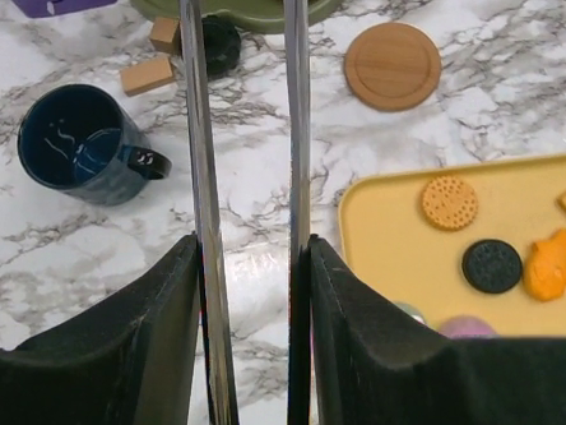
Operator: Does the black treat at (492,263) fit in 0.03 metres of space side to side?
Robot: no
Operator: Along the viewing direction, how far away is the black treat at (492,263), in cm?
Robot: 40.8 centimetres
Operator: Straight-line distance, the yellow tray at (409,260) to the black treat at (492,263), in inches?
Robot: 2.6 inches
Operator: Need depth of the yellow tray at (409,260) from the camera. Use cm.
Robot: 42.7 centimetres
